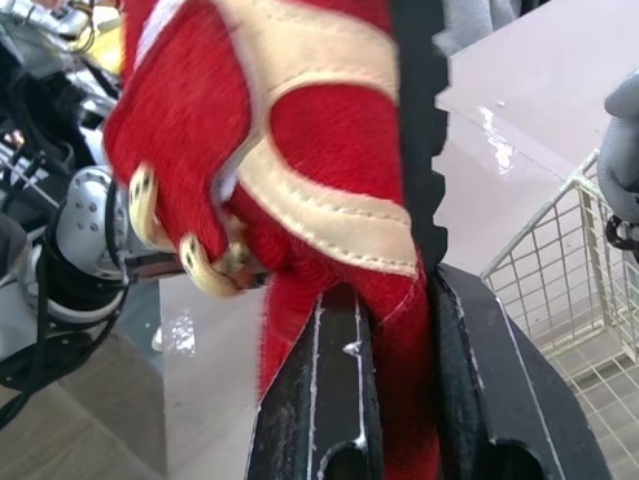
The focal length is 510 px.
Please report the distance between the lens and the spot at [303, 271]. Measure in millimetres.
90
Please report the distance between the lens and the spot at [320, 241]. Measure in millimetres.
79
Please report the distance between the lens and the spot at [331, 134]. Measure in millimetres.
80
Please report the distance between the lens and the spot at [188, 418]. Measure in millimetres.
398
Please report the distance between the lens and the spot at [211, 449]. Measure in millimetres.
369
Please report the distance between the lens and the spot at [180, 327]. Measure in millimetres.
494
